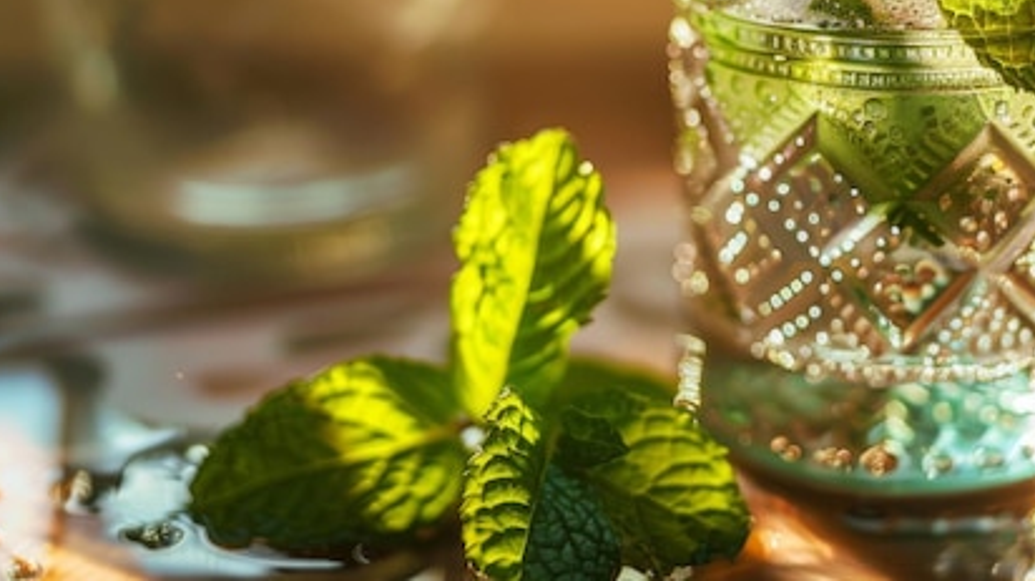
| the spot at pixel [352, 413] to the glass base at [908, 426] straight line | 9 cm |
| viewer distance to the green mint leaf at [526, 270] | 49 cm |
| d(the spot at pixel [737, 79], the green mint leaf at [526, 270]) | 4 cm |
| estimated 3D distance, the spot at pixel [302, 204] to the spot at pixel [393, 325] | 5 cm |
